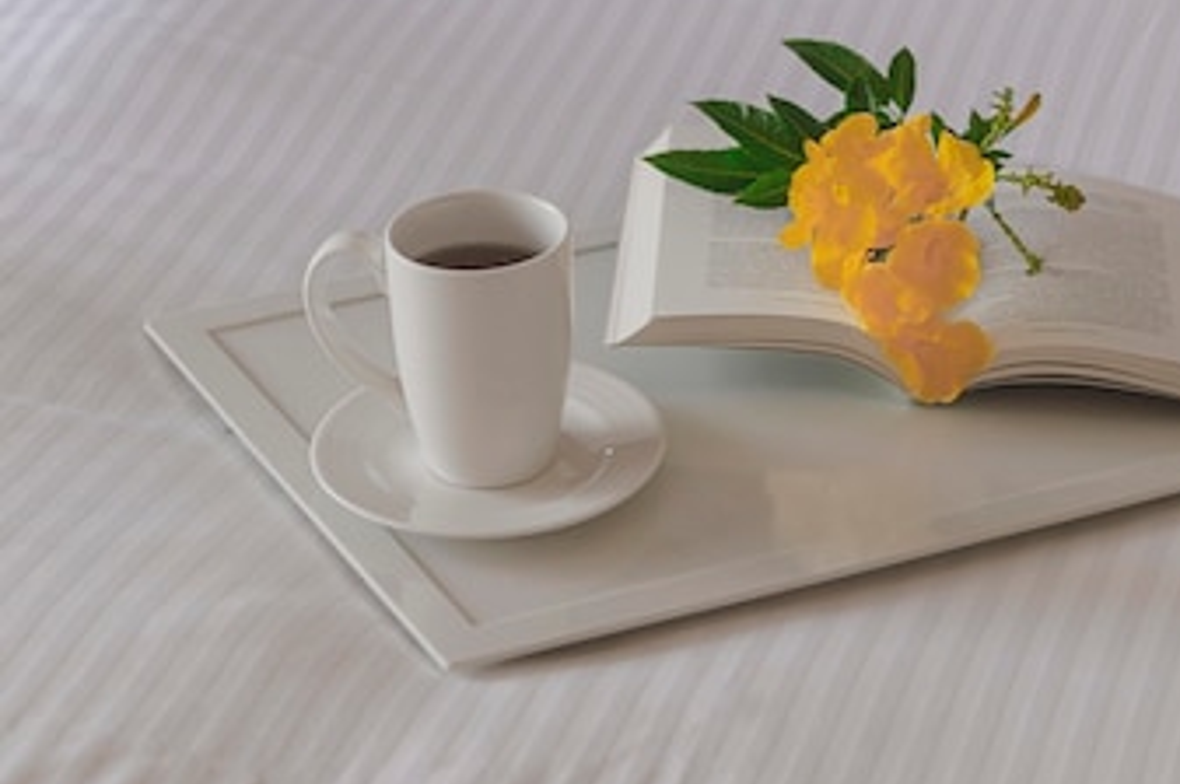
How far away does the yellow flower at column 922, row 306 sit from the point where this was shot?
1.72m
How far away does the surface at column 463, row 8 sit from the point where this was shot?
2.12m
Depth of the open book at column 1041, row 327 from the viewer?
1.75m
